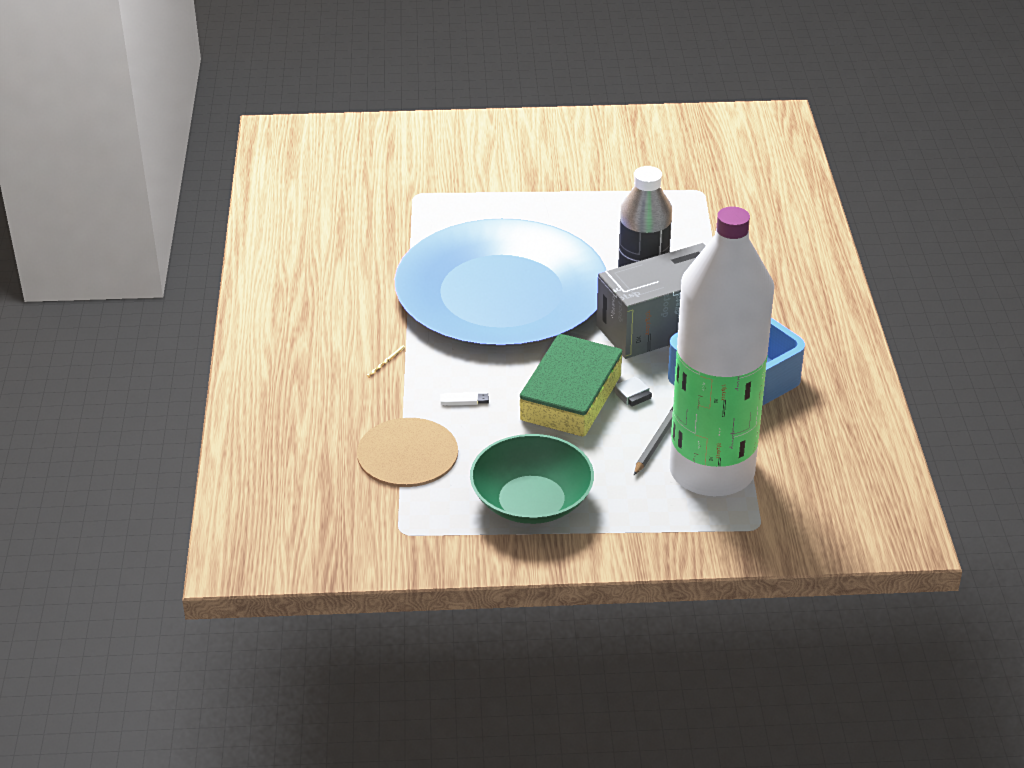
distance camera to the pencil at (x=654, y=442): 1.96m.
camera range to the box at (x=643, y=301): 2.04m.
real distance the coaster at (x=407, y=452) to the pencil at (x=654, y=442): 0.26m.
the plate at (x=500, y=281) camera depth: 2.18m.
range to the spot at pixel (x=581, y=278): 2.17m.
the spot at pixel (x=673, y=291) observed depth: 2.05m.
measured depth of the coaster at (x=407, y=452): 1.95m.
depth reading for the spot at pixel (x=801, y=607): 2.82m.
